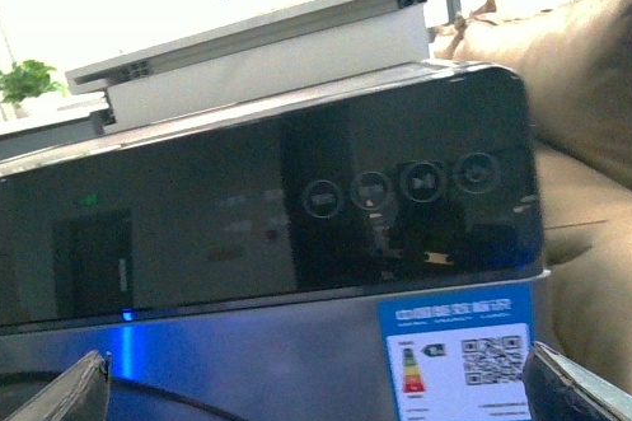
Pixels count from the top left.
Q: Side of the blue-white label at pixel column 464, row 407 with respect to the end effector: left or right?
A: Right.
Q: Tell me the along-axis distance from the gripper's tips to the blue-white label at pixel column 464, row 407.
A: About 10.2 centimetres.
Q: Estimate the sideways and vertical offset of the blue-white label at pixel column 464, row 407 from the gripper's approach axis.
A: Right by 9.3 centimetres, then down by 12.5 centimetres.
